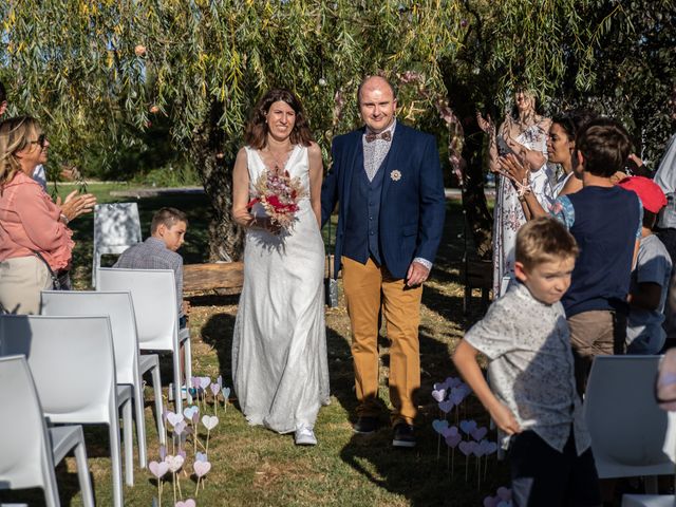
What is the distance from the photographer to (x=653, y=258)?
15.2ft

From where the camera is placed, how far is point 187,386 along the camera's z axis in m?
6.55

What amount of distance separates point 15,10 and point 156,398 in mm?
4752

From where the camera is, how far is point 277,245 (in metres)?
6.04

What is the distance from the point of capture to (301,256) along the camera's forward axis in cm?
603

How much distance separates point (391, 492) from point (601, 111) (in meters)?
6.92

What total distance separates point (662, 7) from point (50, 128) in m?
6.74

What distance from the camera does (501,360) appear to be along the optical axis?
3.45m

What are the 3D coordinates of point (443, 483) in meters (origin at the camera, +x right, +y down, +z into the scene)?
(0.59, 1.29, 5.00)

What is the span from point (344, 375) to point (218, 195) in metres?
5.15

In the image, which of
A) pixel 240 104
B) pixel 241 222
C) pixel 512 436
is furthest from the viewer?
pixel 240 104

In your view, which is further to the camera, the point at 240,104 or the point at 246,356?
the point at 240,104

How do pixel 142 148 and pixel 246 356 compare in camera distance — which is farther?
pixel 142 148

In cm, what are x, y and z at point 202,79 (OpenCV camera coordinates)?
(-131, -168, 863)

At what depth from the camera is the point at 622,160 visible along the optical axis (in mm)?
4172

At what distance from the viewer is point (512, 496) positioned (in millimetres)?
3422

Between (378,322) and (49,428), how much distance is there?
2.61 m

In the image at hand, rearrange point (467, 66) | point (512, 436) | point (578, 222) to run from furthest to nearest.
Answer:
1. point (467, 66)
2. point (578, 222)
3. point (512, 436)

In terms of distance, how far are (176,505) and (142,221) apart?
65.2 feet

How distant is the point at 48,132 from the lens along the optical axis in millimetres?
9602

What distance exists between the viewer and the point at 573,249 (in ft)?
10.9

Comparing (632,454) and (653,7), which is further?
(653,7)

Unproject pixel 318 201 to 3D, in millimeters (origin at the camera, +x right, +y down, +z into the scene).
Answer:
(-135, -362, 6168)
